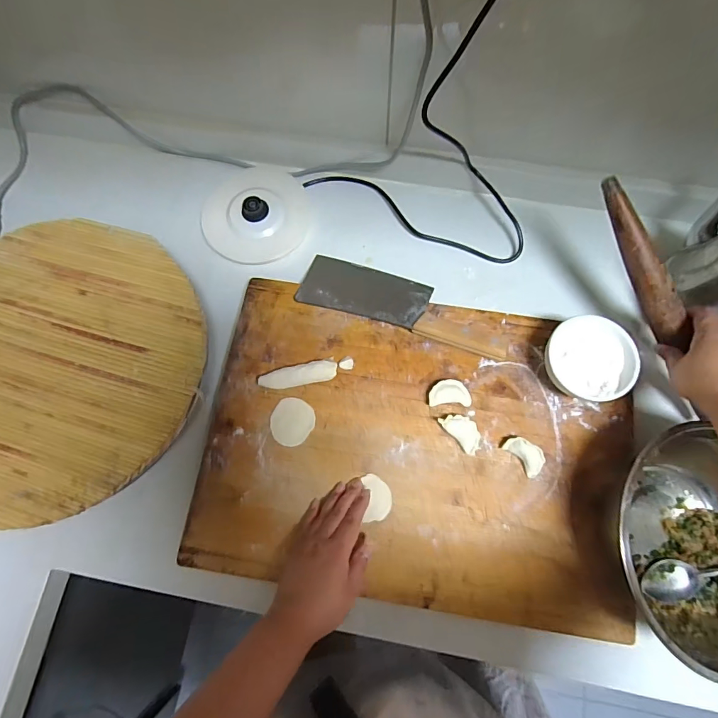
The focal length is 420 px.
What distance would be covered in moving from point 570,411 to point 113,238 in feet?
1.89

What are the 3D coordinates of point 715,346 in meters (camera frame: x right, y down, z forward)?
(0.343, -0.012, 0.404)

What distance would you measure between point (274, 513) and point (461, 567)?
217 millimetres

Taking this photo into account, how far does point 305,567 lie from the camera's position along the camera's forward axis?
409mm

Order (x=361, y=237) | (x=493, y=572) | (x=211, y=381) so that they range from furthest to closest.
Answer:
1. (x=361, y=237)
2. (x=211, y=381)
3. (x=493, y=572)

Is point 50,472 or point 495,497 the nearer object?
point 50,472

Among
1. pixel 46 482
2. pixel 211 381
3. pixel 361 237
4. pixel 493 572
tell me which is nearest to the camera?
pixel 46 482

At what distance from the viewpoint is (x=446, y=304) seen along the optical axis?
0.56 m

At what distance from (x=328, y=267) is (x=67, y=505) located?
0.40 metres

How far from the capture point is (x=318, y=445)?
0.50 m

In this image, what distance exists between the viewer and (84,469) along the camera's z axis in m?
0.42

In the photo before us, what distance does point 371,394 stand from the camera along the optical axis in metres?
0.52

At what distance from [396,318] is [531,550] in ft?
1.01

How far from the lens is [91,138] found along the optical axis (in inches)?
24.93

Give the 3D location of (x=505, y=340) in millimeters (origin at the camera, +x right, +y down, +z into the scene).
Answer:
(176, -22, 505)

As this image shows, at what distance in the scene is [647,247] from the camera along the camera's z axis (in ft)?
1.44

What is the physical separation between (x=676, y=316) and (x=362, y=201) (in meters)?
0.41

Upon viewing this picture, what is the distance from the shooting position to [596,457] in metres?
0.49

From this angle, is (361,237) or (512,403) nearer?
(512,403)

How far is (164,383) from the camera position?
0.44 metres

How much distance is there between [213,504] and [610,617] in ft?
1.48

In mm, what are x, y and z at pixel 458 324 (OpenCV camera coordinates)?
(124, -43, 521)

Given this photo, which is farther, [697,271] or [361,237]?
[361,237]
